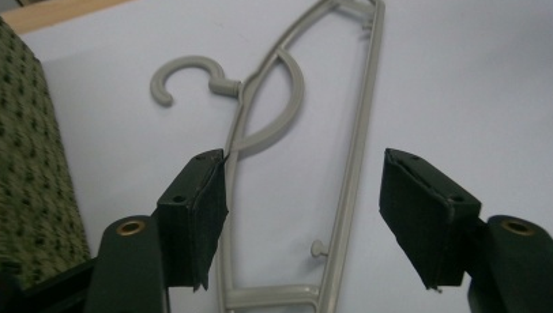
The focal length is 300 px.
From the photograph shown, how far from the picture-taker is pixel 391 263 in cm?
18.4

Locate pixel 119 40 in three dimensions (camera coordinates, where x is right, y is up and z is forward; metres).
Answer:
(-0.160, 0.119, 0.297)

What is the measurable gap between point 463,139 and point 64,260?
0.279 m

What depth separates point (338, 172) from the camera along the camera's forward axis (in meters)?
0.218

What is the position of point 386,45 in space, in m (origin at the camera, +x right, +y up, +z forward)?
(0.110, 0.111, 0.295)

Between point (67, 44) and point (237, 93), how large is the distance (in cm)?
19.1

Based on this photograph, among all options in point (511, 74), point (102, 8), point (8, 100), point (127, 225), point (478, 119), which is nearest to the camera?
point (127, 225)

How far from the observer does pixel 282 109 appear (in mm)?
249

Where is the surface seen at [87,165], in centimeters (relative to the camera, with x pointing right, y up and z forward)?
(-14.1, -0.7, 21.9)

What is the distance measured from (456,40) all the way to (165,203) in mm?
339

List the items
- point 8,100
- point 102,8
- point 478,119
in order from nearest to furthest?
point 8,100 < point 478,119 < point 102,8

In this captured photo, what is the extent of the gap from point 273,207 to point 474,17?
0.313 metres

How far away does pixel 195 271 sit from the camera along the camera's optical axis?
7.2 centimetres

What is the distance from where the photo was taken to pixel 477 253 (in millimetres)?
65

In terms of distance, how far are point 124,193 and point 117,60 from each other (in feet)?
0.482

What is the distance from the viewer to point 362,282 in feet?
0.583

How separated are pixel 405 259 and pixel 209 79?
21.2 cm

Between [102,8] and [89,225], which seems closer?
[89,225]

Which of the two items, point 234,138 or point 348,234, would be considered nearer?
point 348,234

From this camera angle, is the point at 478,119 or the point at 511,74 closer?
the point at 478,119

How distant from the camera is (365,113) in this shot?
0.801ft

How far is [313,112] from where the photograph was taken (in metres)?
0.248

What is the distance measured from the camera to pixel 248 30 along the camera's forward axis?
0.307m
